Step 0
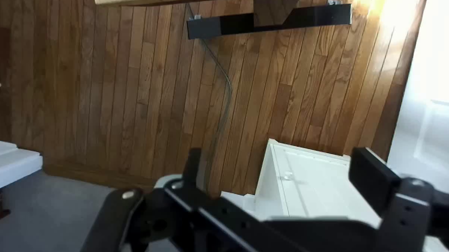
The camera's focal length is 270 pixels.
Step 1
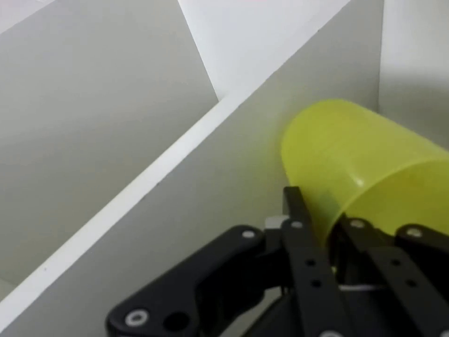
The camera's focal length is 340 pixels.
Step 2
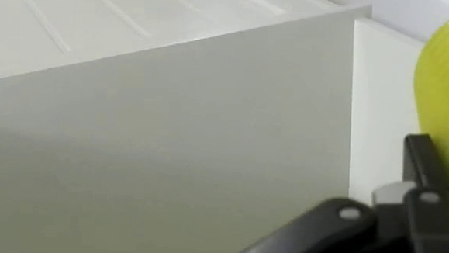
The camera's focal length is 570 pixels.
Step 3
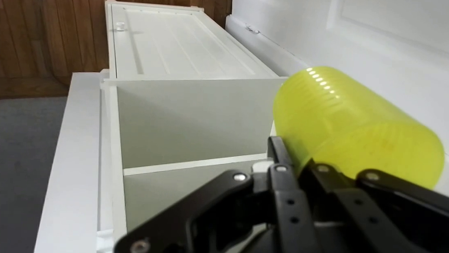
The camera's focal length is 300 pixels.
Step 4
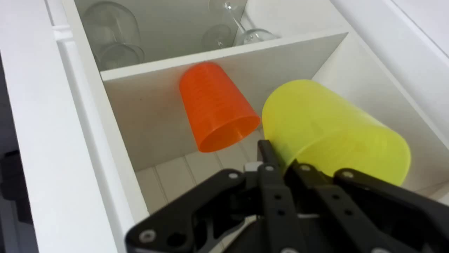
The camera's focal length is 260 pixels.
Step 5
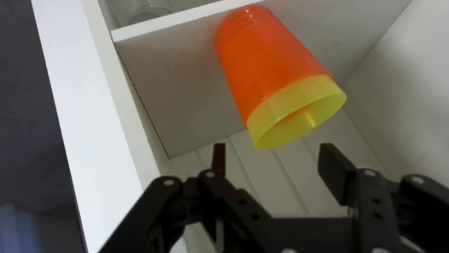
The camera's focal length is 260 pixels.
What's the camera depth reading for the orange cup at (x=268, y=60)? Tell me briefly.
Depth: 0.6 feet.

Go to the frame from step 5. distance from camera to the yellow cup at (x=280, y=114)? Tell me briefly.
I'd say 0.5 feet.

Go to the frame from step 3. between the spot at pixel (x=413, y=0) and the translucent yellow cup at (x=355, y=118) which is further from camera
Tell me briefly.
The spot at pixel (x=413, y=0).

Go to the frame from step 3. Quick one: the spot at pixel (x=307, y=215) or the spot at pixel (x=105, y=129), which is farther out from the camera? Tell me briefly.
The spot at pixel (x=105, y=129) lies farther out.

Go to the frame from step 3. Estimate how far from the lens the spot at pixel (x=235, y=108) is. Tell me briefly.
It's 2.2 feet away.

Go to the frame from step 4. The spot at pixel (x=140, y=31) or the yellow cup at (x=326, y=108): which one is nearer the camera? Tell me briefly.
The yellow cup at (x=326, y=108), I think.

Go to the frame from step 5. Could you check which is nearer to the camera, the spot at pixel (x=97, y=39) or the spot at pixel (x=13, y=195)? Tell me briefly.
The spot at pixel (x=97, y=39) is closest.

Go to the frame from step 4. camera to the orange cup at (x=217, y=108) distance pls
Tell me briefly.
Looks like 0.8 feet.

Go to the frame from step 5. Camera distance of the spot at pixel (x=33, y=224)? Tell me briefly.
I'd say 8.3 feet.

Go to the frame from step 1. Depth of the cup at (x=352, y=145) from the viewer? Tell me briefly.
About 0.5 feet from the camera.

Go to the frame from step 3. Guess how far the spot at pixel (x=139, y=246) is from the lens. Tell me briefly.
About 0.3 feet from the camera.

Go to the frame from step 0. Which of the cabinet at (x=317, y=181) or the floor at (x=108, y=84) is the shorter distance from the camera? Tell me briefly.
The cabinet is nearer the lens.

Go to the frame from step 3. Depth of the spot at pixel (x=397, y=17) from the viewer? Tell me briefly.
1.9 feet or so.

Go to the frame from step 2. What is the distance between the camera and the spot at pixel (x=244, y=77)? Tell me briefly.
I'd say 1.7 feet.

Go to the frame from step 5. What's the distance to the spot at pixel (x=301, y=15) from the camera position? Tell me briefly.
About 0.8 feet.

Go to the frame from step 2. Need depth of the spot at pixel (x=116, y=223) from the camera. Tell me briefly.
Maybe 1.7 feet.

